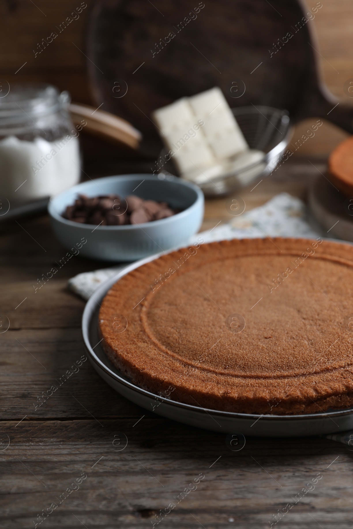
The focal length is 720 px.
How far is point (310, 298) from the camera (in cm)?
56.2
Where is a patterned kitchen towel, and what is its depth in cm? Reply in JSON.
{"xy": [239, 226], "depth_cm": 71.3}
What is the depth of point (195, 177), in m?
0.779
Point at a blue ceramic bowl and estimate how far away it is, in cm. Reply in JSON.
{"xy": [130, 234], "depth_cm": 64.1}
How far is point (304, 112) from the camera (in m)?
0.828
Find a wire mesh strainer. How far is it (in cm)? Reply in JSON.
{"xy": [258, 138], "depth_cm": 84.9}
